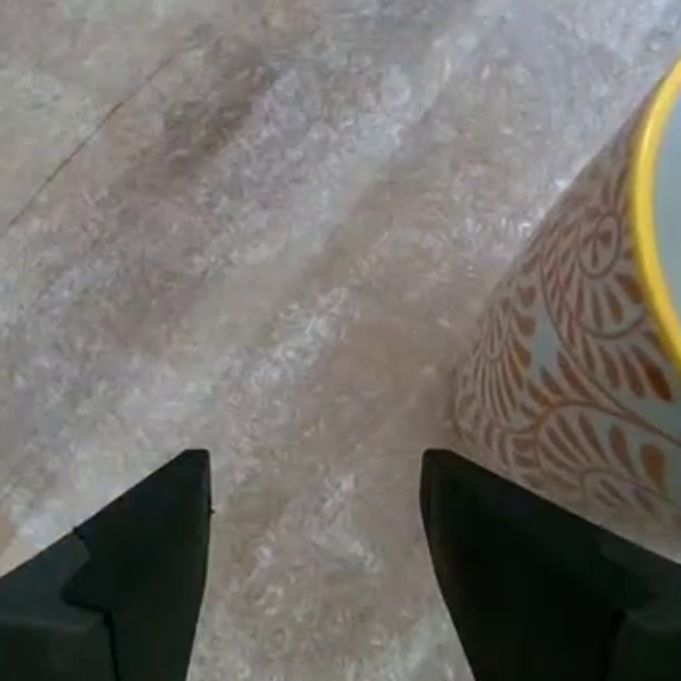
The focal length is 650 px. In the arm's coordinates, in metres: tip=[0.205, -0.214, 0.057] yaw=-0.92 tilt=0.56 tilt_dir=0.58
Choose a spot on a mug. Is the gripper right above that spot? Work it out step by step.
Mug: at (680, 372)
Where the gripper would land: (292, 489)
Gap right in the picture ~ 0.038 m
Gap up in the picture ~ 0.011 m
Picture right, in the arm's axes = (cos(yaw), sin(yaw)) = (cos(-0.92), sin(-0.92)) = (0.606, -0.796)
Picture up, in the arm's axes = (-sin(yaw), cos(yaw)) = (0.796, 0.606)
Move = gap right * picture right + gap up * picture up = 0.038 * (0.606, -0.796) + 0.011 * (0.796, 0.606) = (0.032, -0.024) m
New position = tip + move = (0.205, -0.214) + (0.032, -0.024) = (0.237, -0.238) m
Distance to move = sqrt(0.032**2 + (-0.024)**2) = 0.040 m
Lined up (within 0.02 m)? 0.040 >= 0.02, so no
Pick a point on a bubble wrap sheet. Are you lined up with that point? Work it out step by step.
Bubble wrap sheet: at (176, 206)
Where the gripper would land: (292, 489)
Gap right in the picture ~ -0.033 m
Gap up in the picture ~ 0.083 m
Picture right, in the arm's axes = (cos(yaw), sin(yaw)) = (cos(-0.92), sin(-0.92)) = (0.606, -0.796)
Picture up, in the arm's axes = (-sin(yaw), cos(yaw)) = (0.796, 0.606)
Move = gap right * picture right + gap up * picture up = -0.033 * (0.606, -0.796) + 0.083 * (0.796, 0.606) = (0.046, 0.077) m
New position = tip + move = (0.205, -0.214) + (0.046, 0.077) = (0.251, -0.137) m
Distance to move = sqrt(0.046**2 + 0.077**2) = 0.090 m
Lined up (within 0.02 m)? 0.090 >= 0.02, so no
